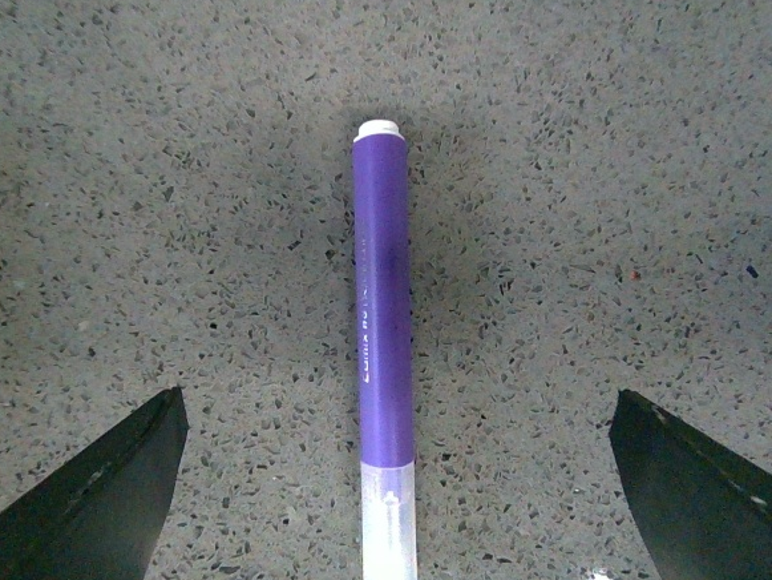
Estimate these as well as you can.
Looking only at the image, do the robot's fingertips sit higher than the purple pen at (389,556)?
Yes

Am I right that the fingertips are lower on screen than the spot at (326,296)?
Yes

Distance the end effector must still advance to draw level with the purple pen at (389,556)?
About 1.4 centimeters

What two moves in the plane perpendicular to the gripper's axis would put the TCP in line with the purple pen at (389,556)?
Right by 0.3 centimeters, down by 6.7 centimeters

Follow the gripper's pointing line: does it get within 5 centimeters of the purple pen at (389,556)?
No

